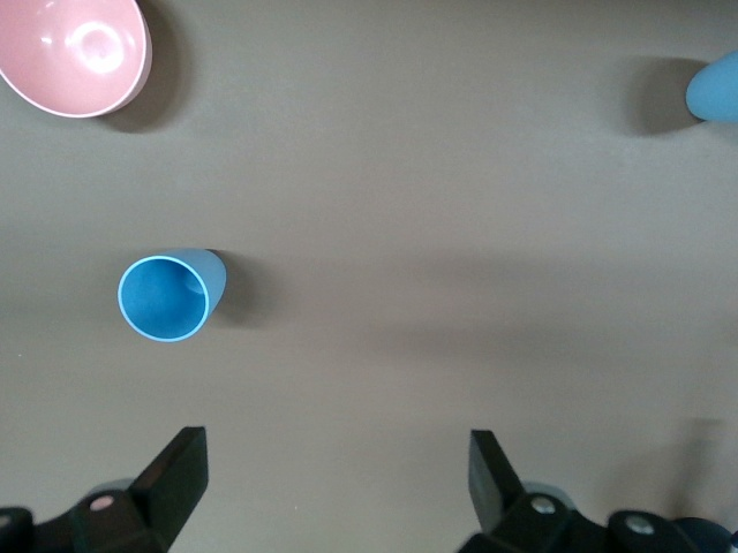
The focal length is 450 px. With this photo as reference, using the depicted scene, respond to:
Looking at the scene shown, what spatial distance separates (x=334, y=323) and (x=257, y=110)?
9.54 inches

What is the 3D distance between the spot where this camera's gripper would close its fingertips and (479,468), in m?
0.053

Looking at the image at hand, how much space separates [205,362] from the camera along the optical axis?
517mm

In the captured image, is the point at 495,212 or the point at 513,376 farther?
the point at 513,376

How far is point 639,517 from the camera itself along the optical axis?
3.80 inches

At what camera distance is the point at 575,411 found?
0.550 m

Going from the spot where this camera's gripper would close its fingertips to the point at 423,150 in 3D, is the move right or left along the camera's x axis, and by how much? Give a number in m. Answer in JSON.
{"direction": "right", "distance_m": 0.065}

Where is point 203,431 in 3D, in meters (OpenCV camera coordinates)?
(-0.057, 0.052, 0.149)

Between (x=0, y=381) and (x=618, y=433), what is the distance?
74.8 centimetres

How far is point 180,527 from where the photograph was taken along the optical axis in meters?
0.130

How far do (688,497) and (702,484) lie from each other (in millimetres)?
25

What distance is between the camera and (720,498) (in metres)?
0.588

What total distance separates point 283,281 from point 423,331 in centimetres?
17.0

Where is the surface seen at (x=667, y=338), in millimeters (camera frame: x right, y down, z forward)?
(354, 72, 530)

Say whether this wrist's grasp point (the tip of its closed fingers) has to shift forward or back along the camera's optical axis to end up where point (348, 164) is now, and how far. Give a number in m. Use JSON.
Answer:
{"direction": "forward", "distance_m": 0.306}

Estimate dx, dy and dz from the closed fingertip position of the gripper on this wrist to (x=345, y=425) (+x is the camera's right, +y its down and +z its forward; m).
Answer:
(-0.022, 0.120, 0.380)

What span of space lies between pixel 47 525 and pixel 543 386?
525 millimetres

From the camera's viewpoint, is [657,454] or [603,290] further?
[657,454]

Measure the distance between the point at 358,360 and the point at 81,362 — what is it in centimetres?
32.0

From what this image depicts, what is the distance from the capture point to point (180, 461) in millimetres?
129

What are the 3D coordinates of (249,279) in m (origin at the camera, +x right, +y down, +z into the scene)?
(-0.136, 0.001, 0.496)

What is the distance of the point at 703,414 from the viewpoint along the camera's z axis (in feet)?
1.826

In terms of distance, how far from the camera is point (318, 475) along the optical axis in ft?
1.832

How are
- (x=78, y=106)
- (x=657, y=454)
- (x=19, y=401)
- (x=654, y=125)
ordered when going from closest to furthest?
(x=78, y=106), (x=654, y=125), (x=19, y=401), (x=657, y=454)

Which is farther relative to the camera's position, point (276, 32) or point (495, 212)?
point (495, 212)

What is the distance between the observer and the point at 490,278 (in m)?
0.505

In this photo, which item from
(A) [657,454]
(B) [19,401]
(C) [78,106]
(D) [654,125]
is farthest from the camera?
(A) [657,454]
